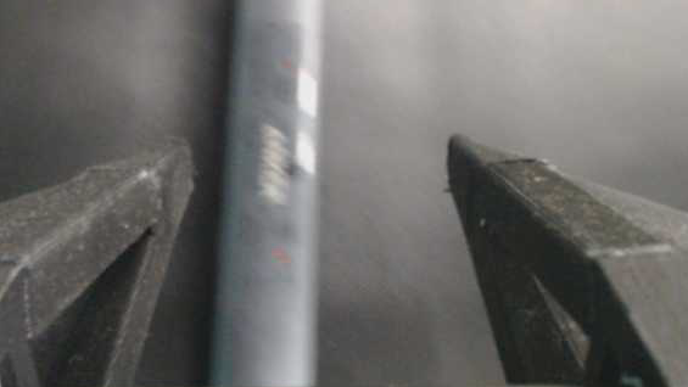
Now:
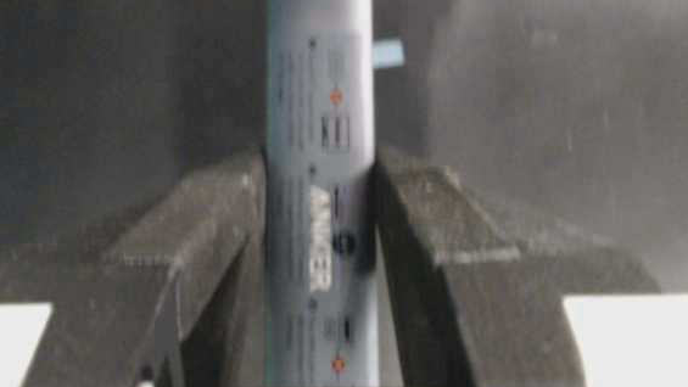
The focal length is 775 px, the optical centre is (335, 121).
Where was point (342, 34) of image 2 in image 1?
moved
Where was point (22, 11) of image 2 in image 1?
out of view
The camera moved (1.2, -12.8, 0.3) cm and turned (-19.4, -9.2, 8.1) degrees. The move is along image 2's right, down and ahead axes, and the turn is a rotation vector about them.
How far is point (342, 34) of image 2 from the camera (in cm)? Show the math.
In image 1: it moved, so can't triangulate
Depth by eye ≈ 15.2 cm
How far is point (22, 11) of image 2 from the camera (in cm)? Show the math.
In image 1: out of view, so can't triangulate
Depth by eye ≈ 20.6 cm
